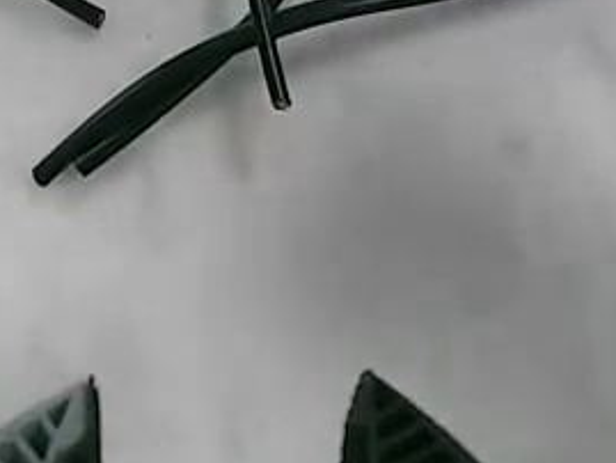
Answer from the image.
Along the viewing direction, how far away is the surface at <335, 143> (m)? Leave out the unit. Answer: 0.20
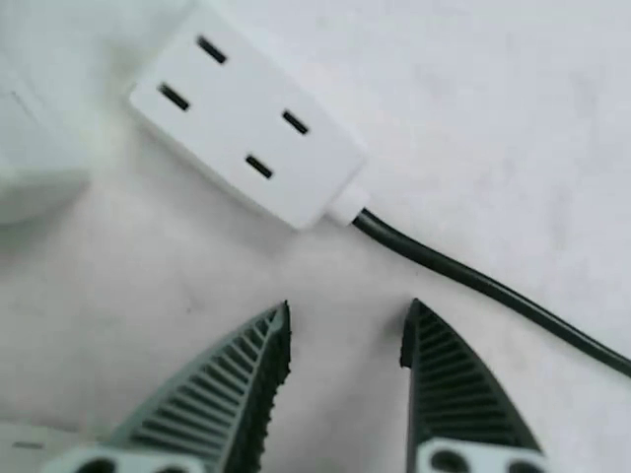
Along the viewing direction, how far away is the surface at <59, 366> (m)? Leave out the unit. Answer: 0.12
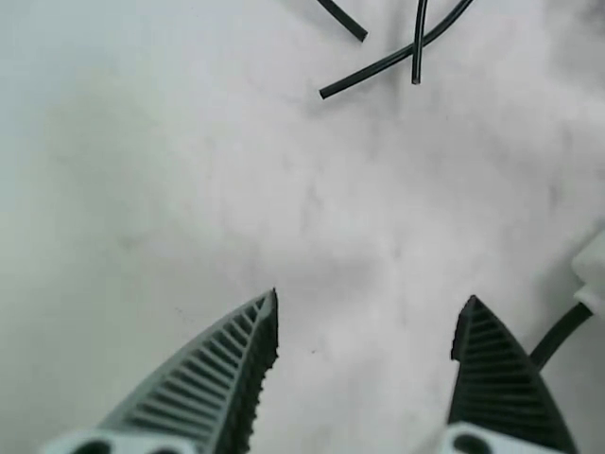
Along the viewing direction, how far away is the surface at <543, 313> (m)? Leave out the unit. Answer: 0.15
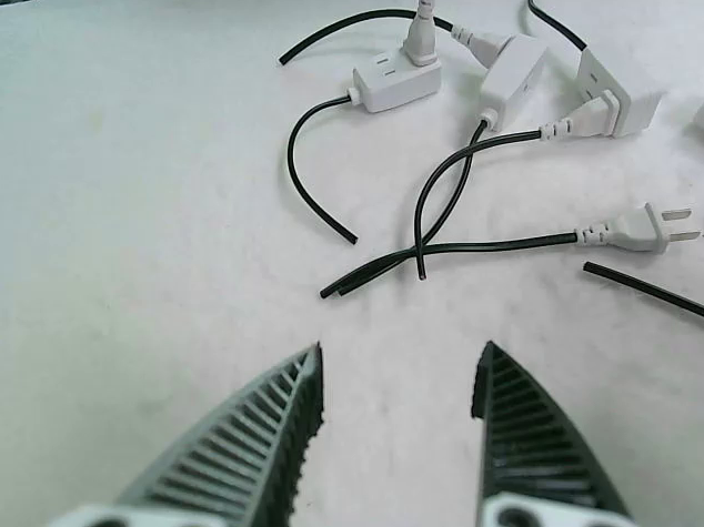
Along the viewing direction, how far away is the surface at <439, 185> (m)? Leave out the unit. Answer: 0.27
